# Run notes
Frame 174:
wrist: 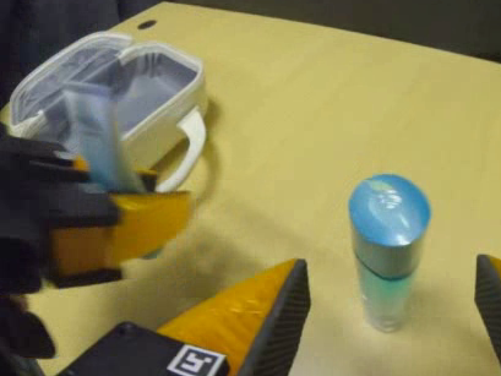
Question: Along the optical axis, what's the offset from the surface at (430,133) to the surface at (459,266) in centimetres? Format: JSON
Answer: {"value_cm": -12.0}

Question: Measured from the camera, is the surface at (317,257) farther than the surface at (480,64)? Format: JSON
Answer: {"value": false}

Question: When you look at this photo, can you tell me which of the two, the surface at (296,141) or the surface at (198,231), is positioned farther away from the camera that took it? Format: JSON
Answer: {"value": "surface at (296,141)"}

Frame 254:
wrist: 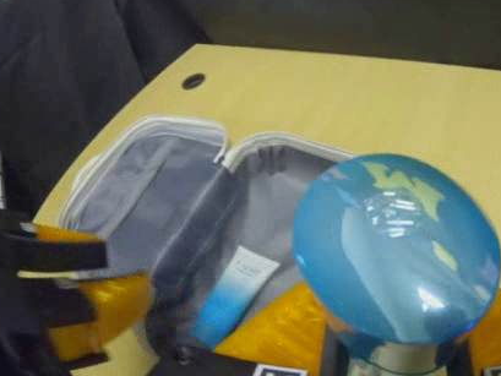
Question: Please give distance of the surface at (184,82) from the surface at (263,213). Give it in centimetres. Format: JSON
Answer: {"value_cm": 40.4}

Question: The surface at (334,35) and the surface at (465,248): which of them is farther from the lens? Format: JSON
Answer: {"value": "surface at (334,35)"}

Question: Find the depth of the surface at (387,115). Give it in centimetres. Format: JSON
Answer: {"value_cm": 51.3}

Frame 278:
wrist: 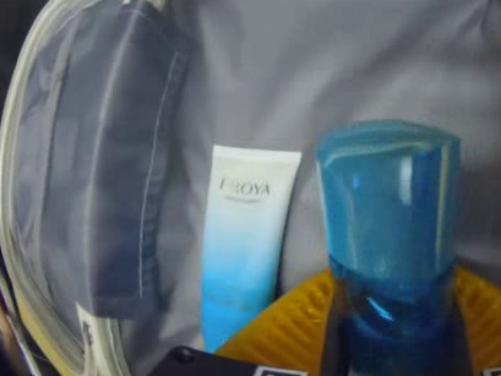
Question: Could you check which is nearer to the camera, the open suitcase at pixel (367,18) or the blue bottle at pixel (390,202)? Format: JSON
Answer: {"value": "blue bottle"}

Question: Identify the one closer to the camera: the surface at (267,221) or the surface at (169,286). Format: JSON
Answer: {"value": "surface at (267,221)"}

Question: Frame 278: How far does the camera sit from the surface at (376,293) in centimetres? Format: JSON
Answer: {"value_cm": 12.5}

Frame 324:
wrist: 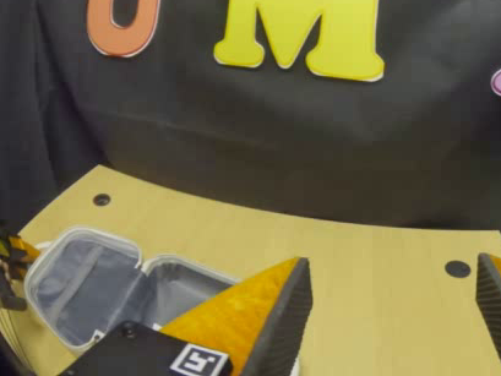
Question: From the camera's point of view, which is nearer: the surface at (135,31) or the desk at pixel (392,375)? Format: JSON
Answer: {"value": "desk at pixel (392,375)"}

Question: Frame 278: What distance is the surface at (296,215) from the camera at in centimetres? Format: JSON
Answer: {"value_cm": 20.9}

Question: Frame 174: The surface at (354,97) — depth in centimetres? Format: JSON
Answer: {"value_cm": 50.3}

